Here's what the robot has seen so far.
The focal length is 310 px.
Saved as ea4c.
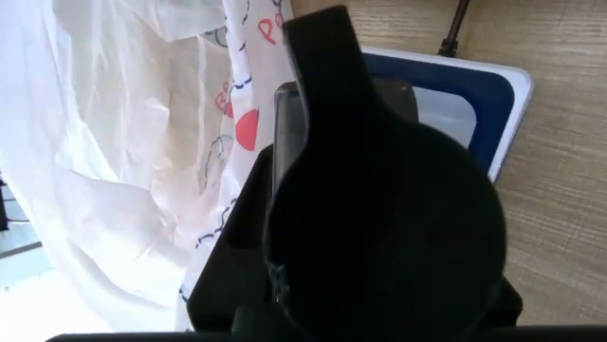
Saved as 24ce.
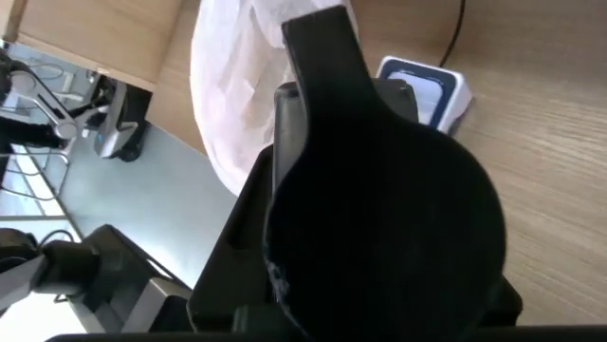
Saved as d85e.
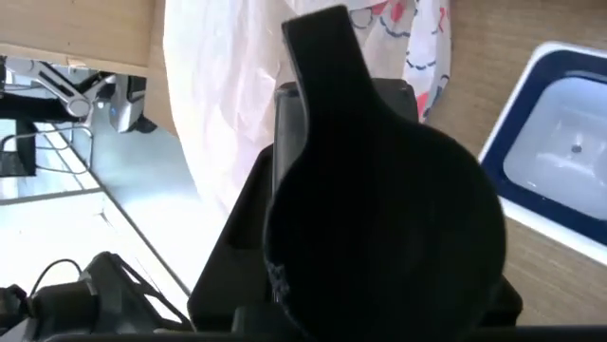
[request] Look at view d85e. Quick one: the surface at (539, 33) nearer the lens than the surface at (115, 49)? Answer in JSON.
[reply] {"answer": true}
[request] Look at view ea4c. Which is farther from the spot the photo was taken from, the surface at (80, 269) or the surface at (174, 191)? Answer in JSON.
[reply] {"answer": "surface at (174, 191)"}
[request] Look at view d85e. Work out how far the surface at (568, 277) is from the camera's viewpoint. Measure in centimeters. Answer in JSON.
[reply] {"answer_cm": 20.6}
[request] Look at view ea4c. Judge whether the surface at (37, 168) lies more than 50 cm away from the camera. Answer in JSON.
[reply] {"answer": false}
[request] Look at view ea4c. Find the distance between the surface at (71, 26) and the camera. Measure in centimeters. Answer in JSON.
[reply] {"answer_cm": 24.7}
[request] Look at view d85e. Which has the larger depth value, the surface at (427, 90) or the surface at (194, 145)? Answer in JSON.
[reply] {"answer": "surface at (194, 145)"}
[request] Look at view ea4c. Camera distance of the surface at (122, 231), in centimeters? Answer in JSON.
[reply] {"answer_cm": 26.7}
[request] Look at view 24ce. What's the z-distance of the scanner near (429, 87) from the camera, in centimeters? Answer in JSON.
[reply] {"answer_cm": 34.9}
